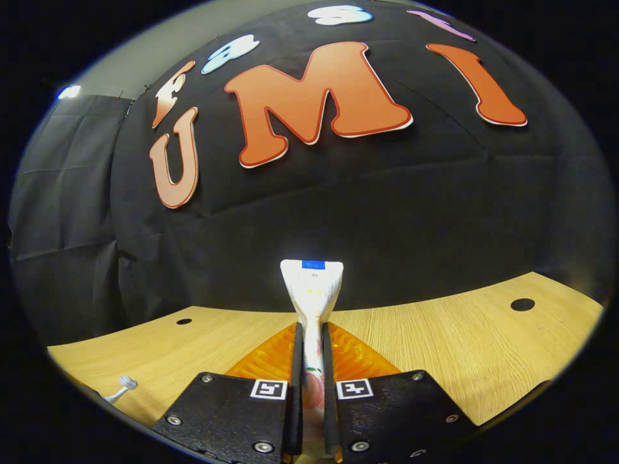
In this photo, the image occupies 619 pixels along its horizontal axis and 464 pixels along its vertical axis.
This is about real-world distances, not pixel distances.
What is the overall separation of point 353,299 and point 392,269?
0.11 meters

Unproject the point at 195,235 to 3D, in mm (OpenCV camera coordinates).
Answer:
(-309, 9, 496)

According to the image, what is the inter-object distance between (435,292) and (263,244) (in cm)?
37.2

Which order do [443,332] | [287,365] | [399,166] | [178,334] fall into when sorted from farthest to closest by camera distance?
1. [178,334]
2. [399,166]
3. [443,332]
4. [287,365]

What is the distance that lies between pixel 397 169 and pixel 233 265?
16.74 inches

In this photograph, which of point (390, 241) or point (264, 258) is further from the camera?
point (264, 258)

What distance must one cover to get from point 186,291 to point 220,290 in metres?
0.18

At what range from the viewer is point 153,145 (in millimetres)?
494

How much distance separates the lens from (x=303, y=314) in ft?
0.44

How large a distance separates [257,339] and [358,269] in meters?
0.25

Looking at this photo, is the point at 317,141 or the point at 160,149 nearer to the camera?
the point at 317,141

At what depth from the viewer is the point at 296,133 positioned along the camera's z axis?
1.124ft

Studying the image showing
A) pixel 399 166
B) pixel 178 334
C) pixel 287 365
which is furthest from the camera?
pixel 178 334

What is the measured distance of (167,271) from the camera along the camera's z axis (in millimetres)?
589

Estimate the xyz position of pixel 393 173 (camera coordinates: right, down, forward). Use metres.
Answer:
(0.139, -0.112, 0.311)

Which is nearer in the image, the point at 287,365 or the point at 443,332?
the point at 287,365

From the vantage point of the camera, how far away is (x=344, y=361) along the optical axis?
0.290ft

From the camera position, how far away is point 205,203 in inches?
18.06

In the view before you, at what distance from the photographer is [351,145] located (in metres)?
0.32

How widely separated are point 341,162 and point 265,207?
17.9cm

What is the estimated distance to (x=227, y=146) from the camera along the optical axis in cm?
39.8

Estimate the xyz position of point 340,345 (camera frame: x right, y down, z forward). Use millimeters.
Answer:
(19, 78, 107)

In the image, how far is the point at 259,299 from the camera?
471 millimetres
